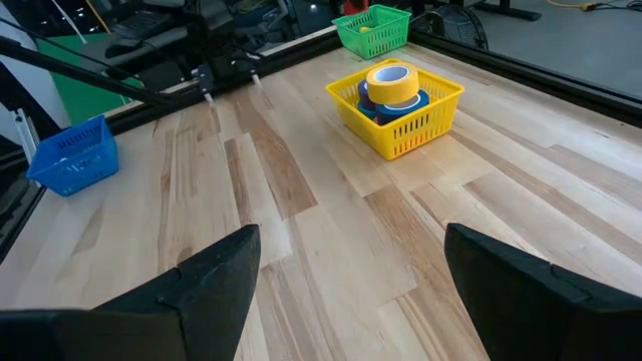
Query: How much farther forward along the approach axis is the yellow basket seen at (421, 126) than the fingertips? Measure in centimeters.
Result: 26.4 cm ahead.
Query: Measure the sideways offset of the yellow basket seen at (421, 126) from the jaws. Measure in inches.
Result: Roughly 3.8 in to the right for the yellow basket seen at (421, 126).
